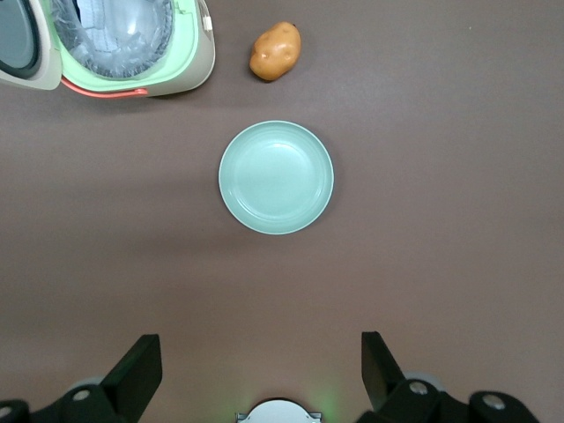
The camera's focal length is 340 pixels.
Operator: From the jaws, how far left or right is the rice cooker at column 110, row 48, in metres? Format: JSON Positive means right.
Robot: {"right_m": -0.20}
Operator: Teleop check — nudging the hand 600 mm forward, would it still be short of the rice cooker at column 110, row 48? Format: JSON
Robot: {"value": false}
